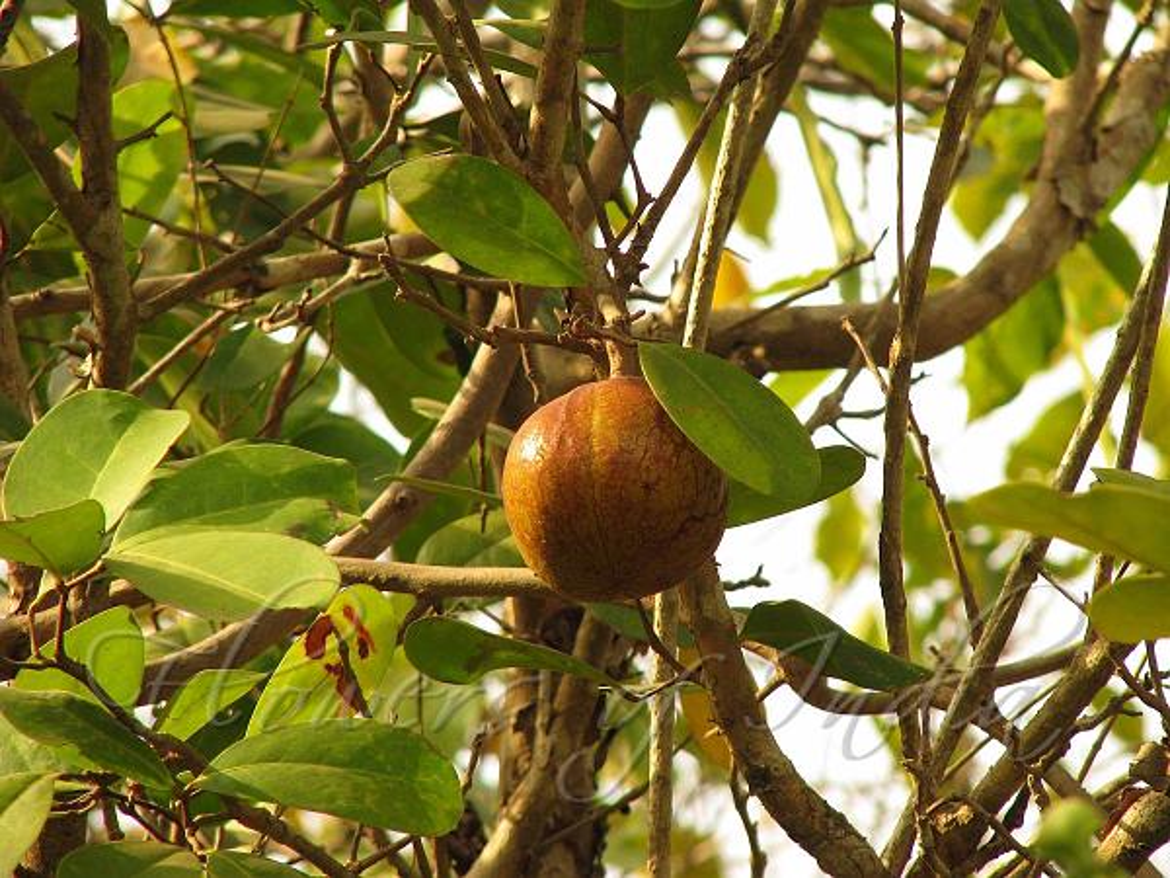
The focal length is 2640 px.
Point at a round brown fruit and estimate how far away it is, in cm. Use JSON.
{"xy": [611, 494], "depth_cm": 106.9}
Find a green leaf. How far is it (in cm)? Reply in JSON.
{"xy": [344, 775], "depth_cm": 109.2}
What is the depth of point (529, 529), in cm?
109.2
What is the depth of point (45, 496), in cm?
114.7
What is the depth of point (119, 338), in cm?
133.0
